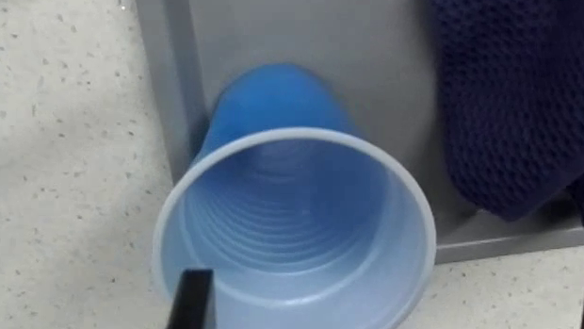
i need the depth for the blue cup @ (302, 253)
28.6 cm
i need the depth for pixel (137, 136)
32.9 cm
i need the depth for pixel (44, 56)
31.0 cm
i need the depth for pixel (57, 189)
33.7 cm
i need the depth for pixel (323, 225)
29.5 cm
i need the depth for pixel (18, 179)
33.3 cm
